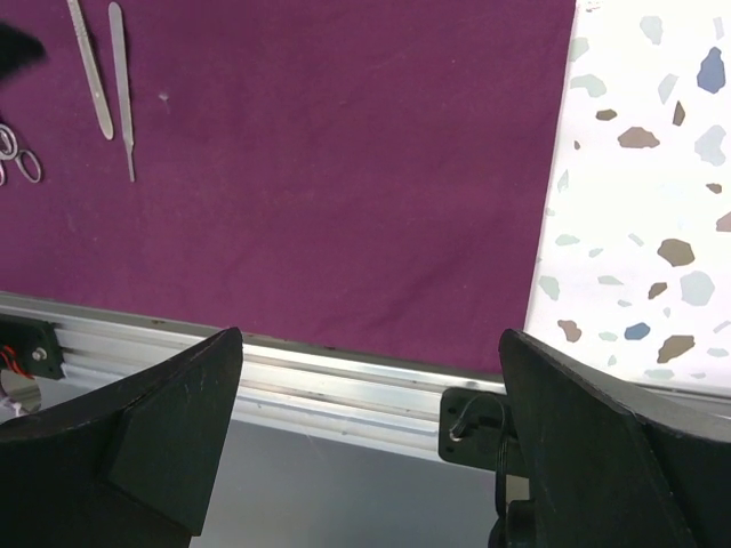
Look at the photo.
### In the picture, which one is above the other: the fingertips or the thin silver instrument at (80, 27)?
The thin silver instrument at (80, 27) appears above the fingertips in the picture.

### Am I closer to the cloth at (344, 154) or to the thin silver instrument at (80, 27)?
The cloth, it's closer.

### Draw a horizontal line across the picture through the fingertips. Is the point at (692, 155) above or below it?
In the picture, the point at (692, 155) is above the fingertips.

